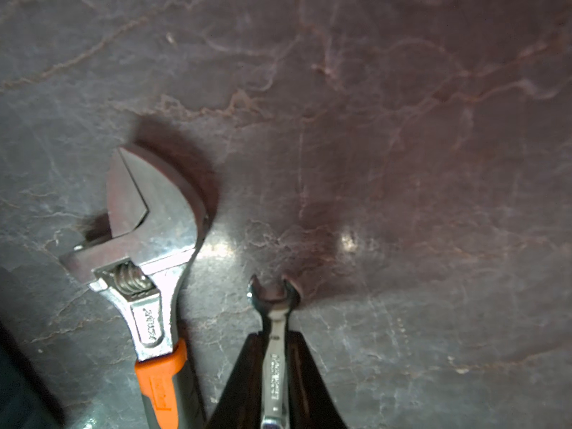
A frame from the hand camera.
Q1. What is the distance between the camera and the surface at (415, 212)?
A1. 0.092 m.

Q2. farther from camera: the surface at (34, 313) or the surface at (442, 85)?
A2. The surface at (34, 313).

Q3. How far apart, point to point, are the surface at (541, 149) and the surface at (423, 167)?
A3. 0.037 m.

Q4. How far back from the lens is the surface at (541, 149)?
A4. 0.083 m.

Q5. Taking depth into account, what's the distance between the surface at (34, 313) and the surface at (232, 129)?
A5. 0.130 m.

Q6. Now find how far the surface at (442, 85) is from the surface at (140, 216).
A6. 0.103 m.

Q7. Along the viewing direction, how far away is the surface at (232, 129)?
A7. 0.080 m.

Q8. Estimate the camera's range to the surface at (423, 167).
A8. 0.085 m.

